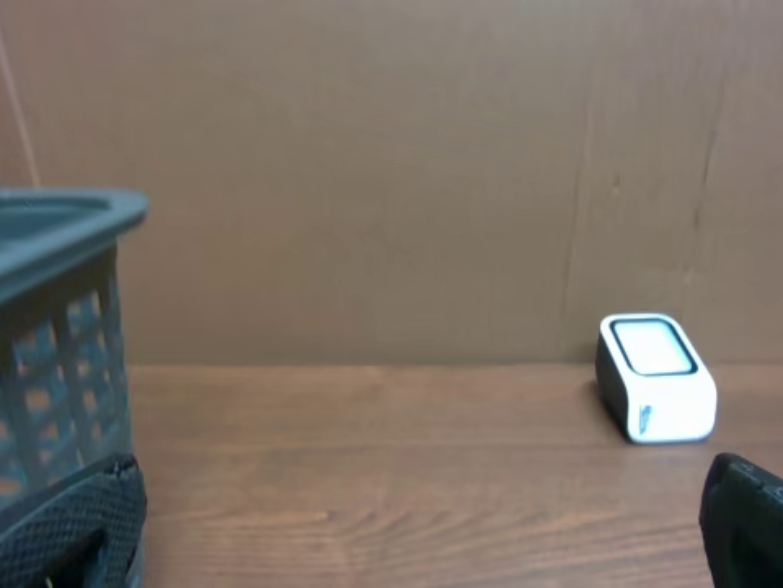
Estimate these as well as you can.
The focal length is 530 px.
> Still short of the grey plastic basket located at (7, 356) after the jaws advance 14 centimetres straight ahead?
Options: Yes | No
No
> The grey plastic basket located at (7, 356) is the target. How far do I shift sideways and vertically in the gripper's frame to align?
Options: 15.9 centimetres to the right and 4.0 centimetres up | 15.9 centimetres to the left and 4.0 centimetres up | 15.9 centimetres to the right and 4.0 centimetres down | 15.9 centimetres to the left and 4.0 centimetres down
15.9 centimetres to the left and 4.0 centimetres down
